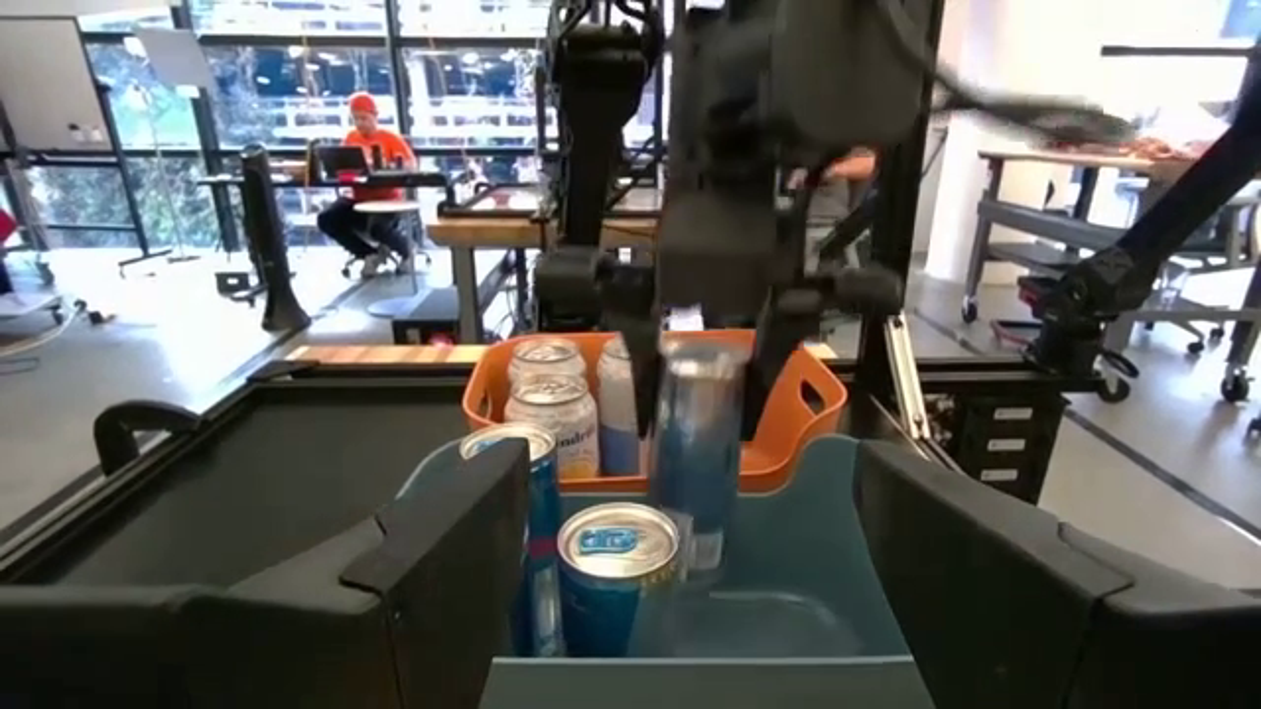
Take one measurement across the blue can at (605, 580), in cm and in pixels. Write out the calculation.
True span ≈ 4.8 cm
Edges: (562, 580), (676, 580)
Span in the image = 676 - 562 = 114 px
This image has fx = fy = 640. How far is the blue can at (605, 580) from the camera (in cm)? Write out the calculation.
Depth = focal length × true span / span in the image = 640 × 4.8 / 114 = 26.9 cm
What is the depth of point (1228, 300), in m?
2.973
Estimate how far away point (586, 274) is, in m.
0.311
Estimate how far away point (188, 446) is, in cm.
63.8
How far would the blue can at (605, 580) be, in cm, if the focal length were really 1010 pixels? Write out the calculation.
Depth = focal length × true span / span in the image = 1010 × 4.8 / 114 = 42.5 cm
